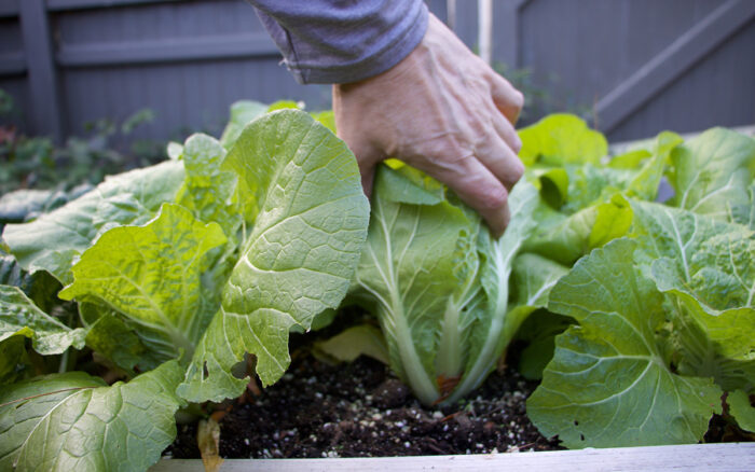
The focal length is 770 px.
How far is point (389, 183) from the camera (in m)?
0.65
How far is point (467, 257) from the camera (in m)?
0.65
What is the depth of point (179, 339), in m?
0.64
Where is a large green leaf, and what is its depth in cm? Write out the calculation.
Location: (283, 248)
Edge pixels: (235, 394), (321, 125)
Size in pixels = sqrt((321 - 235)^2 + (394 - 125)^2) = 282 px
Real size: about 20.0 cm
Depth = focal length * real size / size in pixels = 770 * 20.0 / 282 = 54.6 cm
